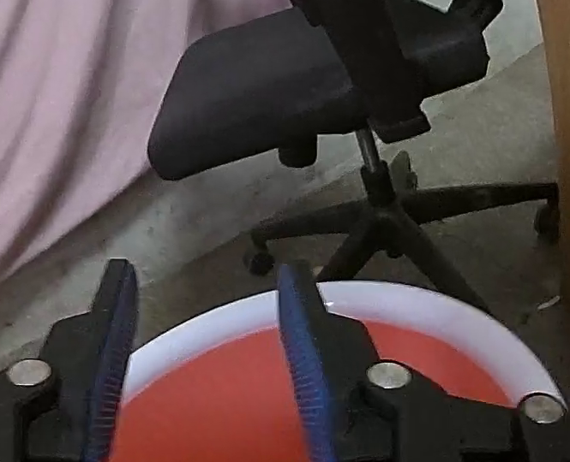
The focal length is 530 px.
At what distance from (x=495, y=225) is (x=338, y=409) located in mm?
987

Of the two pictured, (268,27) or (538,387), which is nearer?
(538,387)

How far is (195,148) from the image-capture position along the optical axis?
0.571 m

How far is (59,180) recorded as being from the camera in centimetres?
95.3

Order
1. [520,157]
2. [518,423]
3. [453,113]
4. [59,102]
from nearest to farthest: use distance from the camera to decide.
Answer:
[518,423]
[59,102]
[520,157]
[453,113]

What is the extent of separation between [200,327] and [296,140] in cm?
29.3

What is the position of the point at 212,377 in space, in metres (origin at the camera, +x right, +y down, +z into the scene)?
(-0.042, 0.091, 0.313)

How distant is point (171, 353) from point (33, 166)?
75.5 centimetres

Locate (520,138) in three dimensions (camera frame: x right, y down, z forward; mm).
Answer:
(572, -198, 1160)

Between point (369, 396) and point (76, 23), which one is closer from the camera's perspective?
point (369, 396)

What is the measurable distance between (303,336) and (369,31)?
0.398m

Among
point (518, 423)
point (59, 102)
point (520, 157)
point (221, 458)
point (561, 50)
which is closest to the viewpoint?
point (518, 423)

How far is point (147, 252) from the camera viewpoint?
118.1 centimetres

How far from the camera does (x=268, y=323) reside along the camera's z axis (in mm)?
312

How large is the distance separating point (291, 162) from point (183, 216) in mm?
474

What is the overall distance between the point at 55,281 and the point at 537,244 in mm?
1015

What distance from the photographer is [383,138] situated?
0.523 meters

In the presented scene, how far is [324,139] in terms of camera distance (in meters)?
1.255

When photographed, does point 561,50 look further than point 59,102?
No

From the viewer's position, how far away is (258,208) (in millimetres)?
1254

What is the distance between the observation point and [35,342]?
115.4cm

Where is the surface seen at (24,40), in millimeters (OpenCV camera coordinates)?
(-480, -346, 840)

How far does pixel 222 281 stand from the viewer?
1136mm
